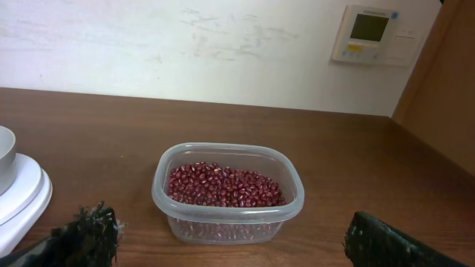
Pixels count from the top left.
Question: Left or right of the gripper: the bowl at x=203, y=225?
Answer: left

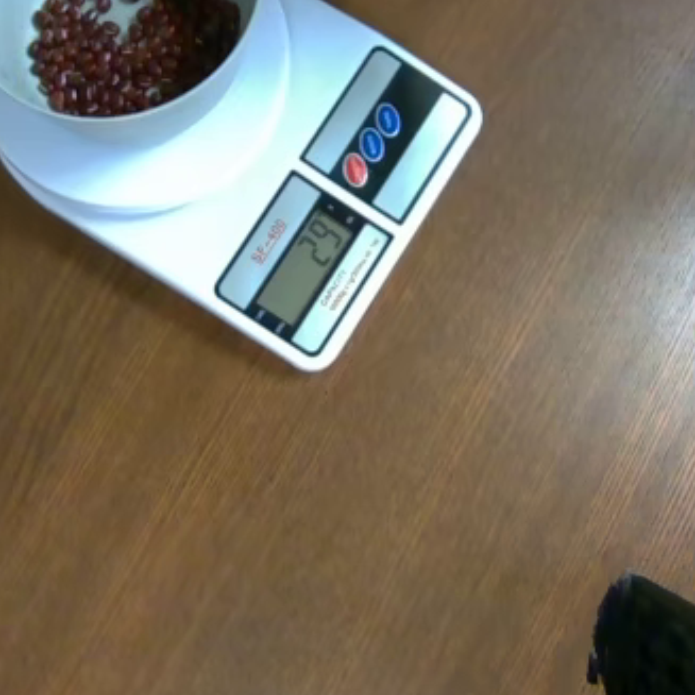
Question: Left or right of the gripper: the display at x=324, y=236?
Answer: right

